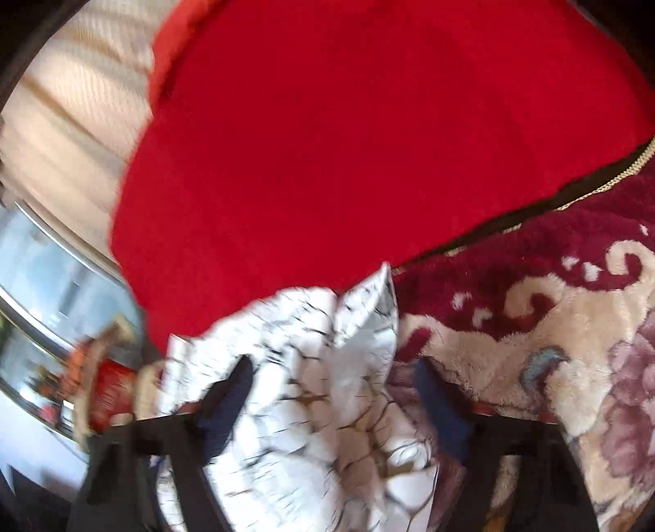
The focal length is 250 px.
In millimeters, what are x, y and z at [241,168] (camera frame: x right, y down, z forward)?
(-117, -155, 289)

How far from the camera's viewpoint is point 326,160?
239 millimetres

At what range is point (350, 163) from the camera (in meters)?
0.230

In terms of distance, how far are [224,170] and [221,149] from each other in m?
0.032

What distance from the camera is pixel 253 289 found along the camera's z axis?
1.176 feet

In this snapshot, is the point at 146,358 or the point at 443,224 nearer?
the point at 443,224

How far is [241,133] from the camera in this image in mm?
267

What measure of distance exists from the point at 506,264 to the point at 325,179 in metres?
0.192

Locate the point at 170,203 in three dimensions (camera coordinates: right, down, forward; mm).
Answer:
(-297, -156, 381)

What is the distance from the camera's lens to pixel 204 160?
31.0 cm

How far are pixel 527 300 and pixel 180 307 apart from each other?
1.946 feet

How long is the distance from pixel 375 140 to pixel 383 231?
92 mm

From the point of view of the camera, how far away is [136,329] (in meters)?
0.800

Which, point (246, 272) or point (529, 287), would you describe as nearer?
point (529, 287)

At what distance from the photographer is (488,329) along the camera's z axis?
0.471 ft

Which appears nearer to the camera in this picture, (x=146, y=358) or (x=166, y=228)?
(x=166, y=228)

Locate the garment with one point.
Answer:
(311, 327)

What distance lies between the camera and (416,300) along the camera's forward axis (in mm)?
197
